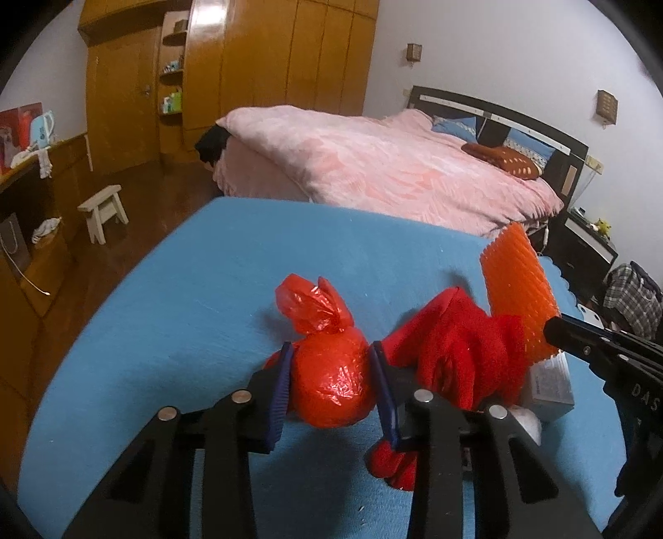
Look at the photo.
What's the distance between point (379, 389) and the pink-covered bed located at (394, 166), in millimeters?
I'd say 520 mm.
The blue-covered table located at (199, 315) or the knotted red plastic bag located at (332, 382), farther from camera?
The blue-covered table is the more distant one.
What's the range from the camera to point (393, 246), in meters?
Maybe 0.288 m.
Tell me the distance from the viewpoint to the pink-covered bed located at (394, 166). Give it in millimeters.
The depth is 502 mm.
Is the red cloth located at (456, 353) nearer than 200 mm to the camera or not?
yes
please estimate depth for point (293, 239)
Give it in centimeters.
27.4 cm from the camera.
